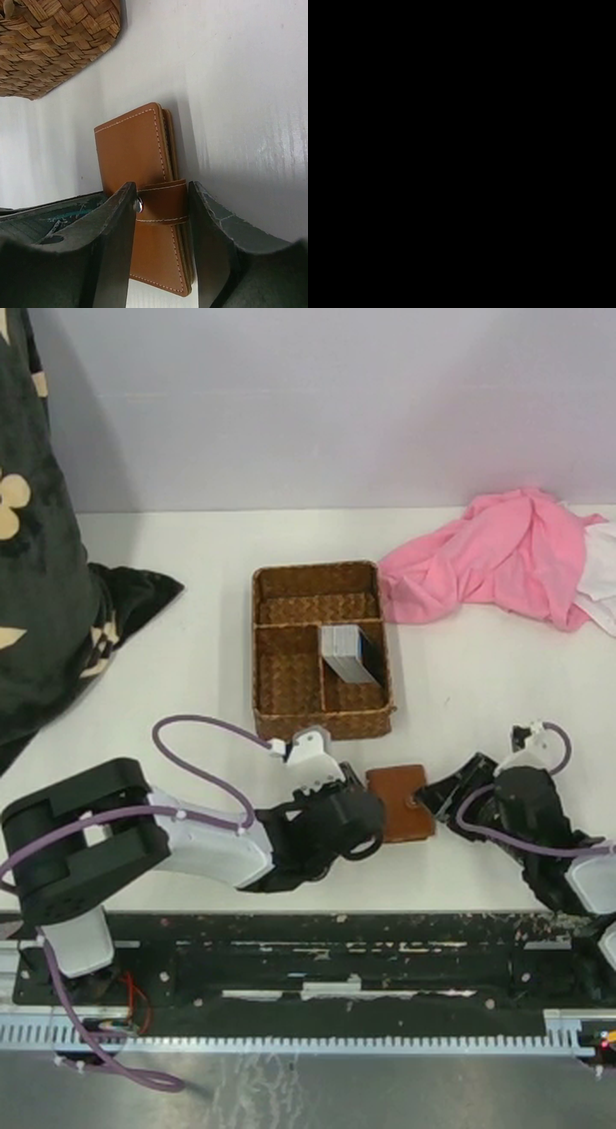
Q: Test item: indicate whether the card holder at x=135, y=150 is located left or right of the gripper.
A: Left
Q: how far is the card holder at x=135, y=150 in front of gripper along the direction its pointing
I need it in cm.
A: 2.7 centimetres
